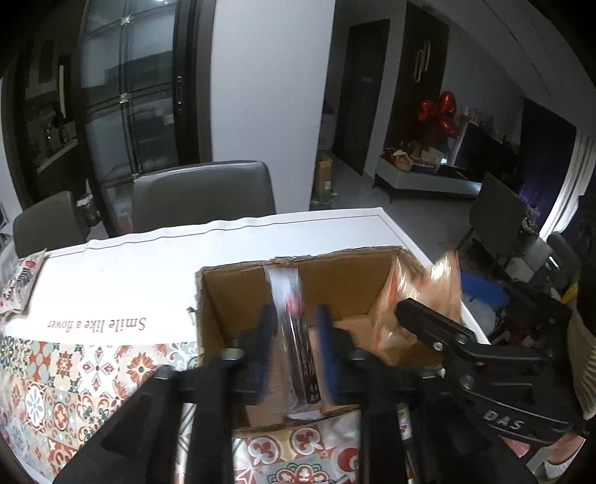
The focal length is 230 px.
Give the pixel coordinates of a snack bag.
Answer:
(19,283)

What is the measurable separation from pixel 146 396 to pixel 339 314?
0.293 meters

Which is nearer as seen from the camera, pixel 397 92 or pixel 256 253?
pixel 256 253

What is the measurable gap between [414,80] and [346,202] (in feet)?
5.063

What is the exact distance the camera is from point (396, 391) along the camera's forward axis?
0.061 m

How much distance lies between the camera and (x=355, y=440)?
0.208m

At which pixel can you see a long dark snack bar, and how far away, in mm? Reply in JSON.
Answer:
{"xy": [296, 335], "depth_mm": 114}

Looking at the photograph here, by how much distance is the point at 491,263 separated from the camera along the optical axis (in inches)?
60.83

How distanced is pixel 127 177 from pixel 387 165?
2278 millimetres

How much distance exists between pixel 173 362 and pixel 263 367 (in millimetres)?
274

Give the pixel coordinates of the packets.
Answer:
(428, 294)

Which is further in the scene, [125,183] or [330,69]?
[330,69]

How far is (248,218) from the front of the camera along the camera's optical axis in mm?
527

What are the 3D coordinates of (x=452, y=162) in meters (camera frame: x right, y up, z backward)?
(2.124, 1.228, -2.396)

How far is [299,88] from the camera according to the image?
96.5 cm

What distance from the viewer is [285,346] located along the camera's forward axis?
113 millimetres

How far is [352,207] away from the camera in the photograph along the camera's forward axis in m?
2.066

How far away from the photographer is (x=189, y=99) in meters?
0.901

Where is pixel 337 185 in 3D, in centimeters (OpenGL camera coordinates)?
(45.5, 73.8, -237.7)

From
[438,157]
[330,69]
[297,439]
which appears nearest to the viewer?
[297,439]

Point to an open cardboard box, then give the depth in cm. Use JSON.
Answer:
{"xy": [238, 283], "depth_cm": 22.0}
